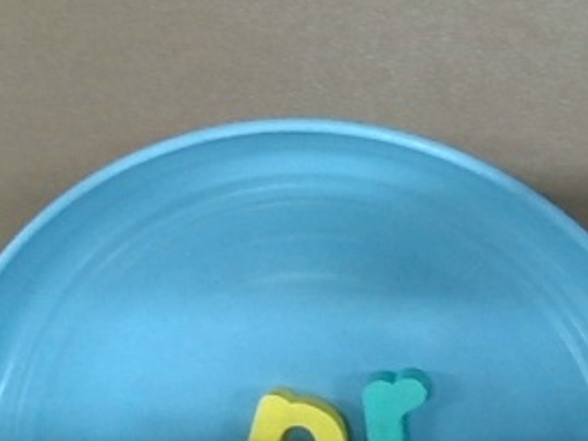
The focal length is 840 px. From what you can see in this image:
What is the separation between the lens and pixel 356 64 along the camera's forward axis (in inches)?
8.51

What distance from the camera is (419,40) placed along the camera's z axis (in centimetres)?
21.3

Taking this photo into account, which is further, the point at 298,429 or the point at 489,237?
the point at 298,429

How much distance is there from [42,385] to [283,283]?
7.2 cm

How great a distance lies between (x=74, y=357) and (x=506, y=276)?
0.117 m

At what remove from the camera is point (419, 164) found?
0.197 meters

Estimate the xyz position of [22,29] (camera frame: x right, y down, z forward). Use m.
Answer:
(-0.073, -0.052, 0.232)

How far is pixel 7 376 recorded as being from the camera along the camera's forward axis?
22.9 cm

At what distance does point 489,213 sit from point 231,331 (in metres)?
0.075

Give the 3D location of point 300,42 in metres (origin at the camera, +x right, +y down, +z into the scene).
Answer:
(0.002, -0.046, 0.218)

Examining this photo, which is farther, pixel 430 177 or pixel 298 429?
pixel 298 429

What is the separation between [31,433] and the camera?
9.21 inches

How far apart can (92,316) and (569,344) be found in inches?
4.89

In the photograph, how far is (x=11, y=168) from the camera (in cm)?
23.7

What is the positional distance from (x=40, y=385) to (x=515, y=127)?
14.4 centimetres

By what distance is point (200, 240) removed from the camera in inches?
8.70

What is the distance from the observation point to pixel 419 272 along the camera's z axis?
21.2cm

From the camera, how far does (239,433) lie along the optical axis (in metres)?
0.228

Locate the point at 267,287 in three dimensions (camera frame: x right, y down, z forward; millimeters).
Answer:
(-6, 18, 222)

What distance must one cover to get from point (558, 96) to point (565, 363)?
2.63 inches
